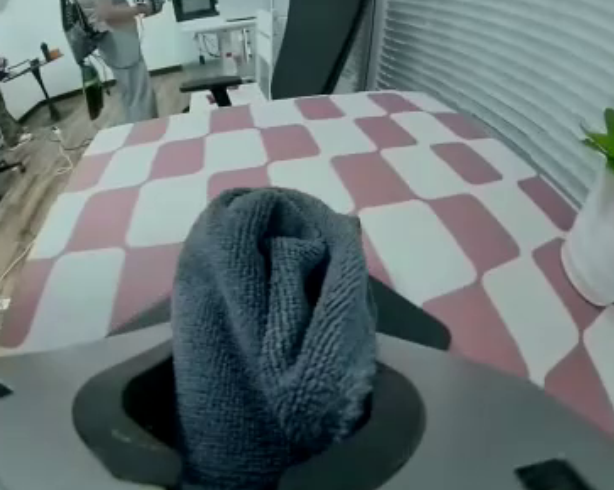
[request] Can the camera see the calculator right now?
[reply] No
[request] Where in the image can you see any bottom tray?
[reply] Not in frame
